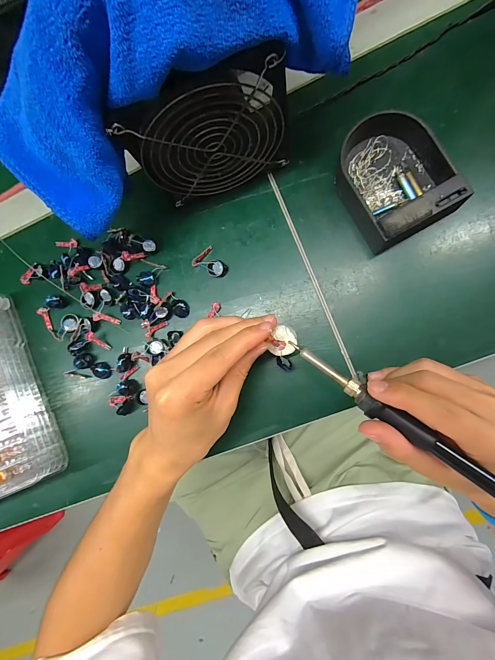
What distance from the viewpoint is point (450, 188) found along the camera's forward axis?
236mm

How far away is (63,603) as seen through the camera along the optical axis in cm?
26.7

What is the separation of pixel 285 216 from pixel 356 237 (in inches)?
2.71

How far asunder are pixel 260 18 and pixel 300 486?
495mm

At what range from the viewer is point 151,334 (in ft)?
0.991

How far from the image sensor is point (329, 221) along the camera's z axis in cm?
28.2

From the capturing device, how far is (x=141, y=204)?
31.4 centimetres

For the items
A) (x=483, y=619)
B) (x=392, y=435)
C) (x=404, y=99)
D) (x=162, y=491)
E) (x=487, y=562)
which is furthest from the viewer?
(x=487, y=562)

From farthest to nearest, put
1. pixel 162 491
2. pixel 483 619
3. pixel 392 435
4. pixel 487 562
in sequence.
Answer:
pixel 487 562 > pixel 483 619 > pixel 162 491 > pixel 392 435

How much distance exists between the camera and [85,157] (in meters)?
0.192

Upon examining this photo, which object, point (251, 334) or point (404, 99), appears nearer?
point (251, 334)

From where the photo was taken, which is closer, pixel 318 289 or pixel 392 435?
pixel 392 435

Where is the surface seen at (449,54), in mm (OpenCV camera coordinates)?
(179, -244, 269)

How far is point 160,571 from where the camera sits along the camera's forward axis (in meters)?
1.001

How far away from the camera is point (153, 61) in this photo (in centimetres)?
15.5

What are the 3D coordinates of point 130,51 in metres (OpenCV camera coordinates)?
(-0.059, -0.140, 0.152)

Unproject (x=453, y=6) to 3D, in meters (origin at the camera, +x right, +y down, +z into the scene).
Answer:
(0.185, -0.291, 0.272)

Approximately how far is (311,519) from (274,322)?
31.9 cm

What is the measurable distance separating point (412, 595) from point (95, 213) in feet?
1.611

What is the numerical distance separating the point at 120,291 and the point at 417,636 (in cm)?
40.9

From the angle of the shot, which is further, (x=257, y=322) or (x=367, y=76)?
(x=367, y=76)

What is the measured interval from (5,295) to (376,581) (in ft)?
1.701

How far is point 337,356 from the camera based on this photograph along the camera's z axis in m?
0.273
